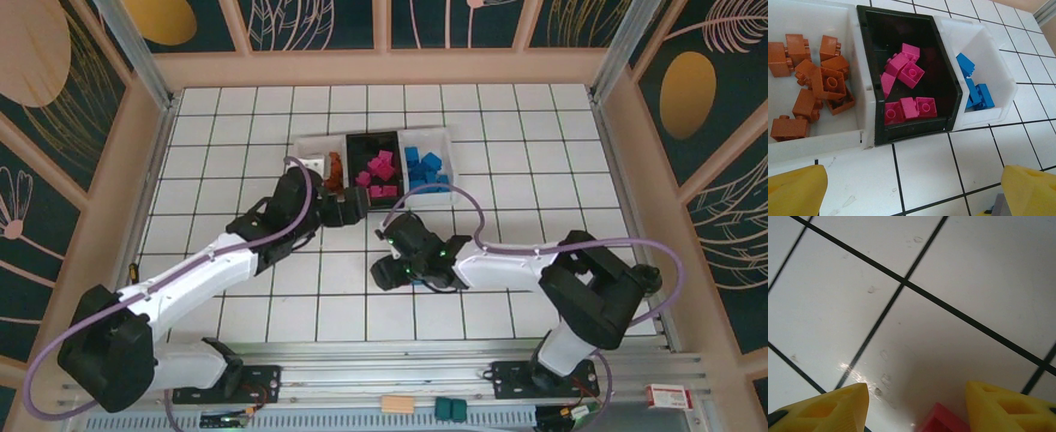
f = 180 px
- To center the gripper on the black bin at (871, 67), go left or right?
- Left
- Teleop check: in the wrist view, should I jog up or down to line up with the black bin at (871, 67), and how far?
- Up: 24 mm
- After going 310 mm forward, am I still short of the black bin at (871, 67)?
- No
